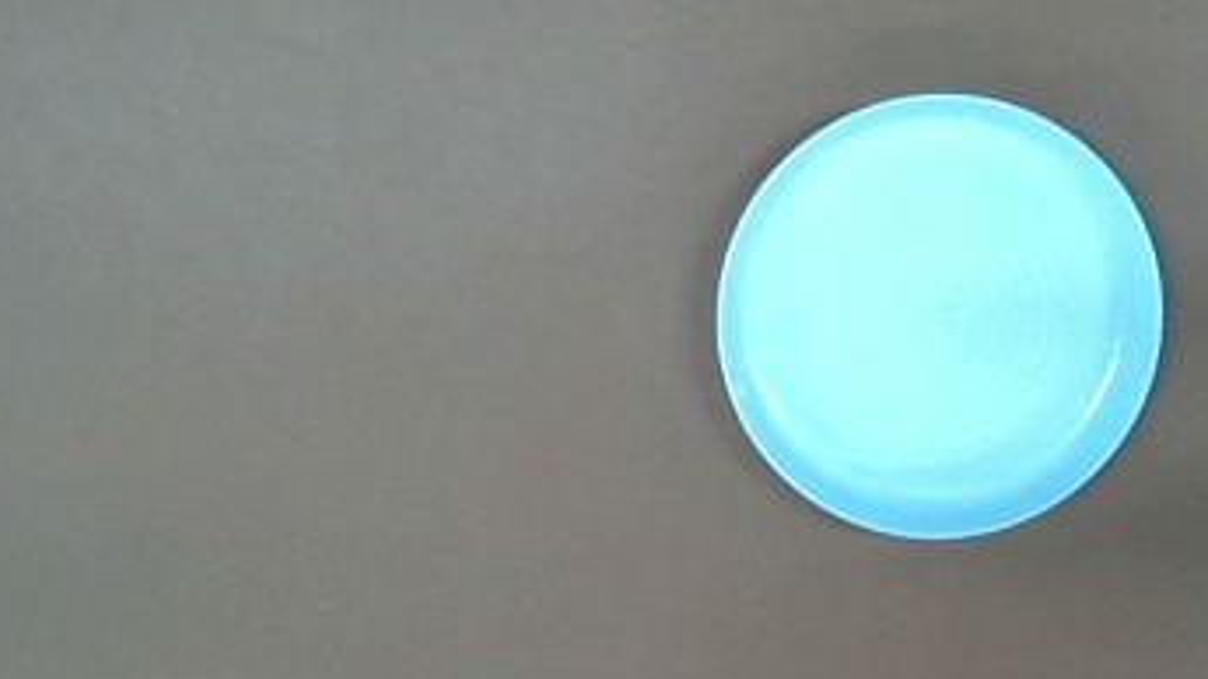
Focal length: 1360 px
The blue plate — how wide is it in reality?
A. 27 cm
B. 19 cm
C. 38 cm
B
